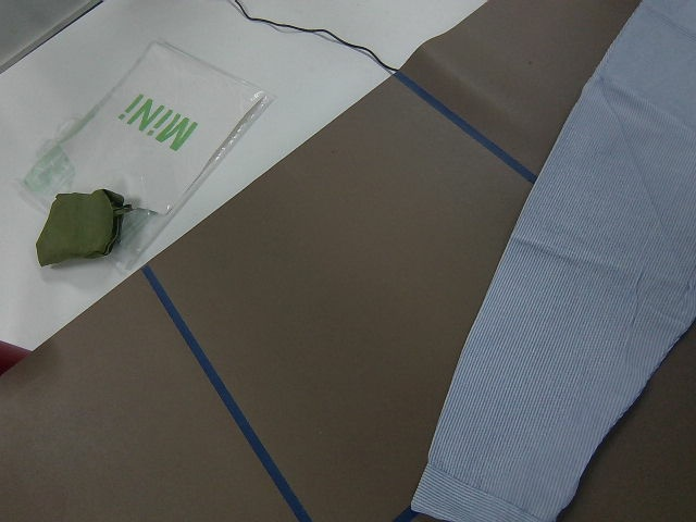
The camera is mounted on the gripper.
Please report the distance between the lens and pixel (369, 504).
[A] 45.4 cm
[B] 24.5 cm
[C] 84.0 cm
[A]
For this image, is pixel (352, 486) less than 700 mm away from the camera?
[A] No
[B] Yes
[B]
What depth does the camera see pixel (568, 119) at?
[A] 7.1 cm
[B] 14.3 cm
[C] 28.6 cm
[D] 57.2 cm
[D]
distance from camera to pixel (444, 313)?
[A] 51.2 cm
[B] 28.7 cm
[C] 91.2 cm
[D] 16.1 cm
[A]
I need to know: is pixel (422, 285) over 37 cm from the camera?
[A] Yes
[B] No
[A]
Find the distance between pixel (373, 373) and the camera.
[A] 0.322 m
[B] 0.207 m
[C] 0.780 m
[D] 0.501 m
[D]
